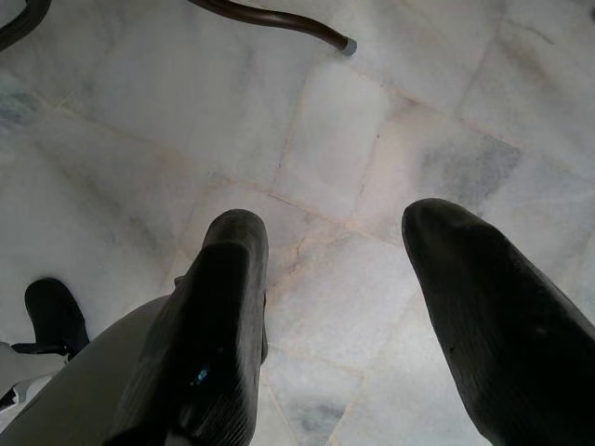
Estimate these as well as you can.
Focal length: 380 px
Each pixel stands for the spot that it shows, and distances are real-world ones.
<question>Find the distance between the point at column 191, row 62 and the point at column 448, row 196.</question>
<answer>51.3 cm</answer>
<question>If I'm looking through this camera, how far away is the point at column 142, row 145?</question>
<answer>64.0 cm</answer>
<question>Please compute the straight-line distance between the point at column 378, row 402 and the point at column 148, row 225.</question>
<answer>50.8 cm</answer>
